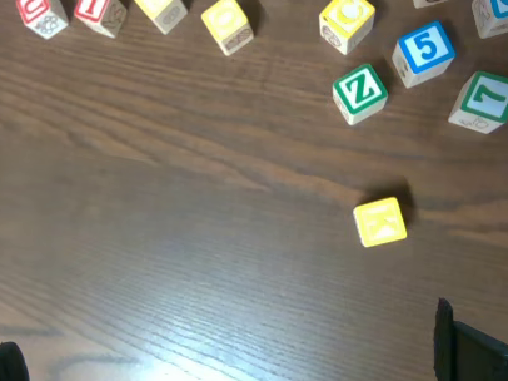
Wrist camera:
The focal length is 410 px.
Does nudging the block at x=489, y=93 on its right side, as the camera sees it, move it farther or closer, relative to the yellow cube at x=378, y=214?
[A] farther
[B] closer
[B] closer
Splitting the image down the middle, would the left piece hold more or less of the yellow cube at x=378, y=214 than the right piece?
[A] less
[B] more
[A] less
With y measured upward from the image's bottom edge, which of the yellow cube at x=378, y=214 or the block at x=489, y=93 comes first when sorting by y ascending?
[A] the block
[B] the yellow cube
[B] the yellow cube
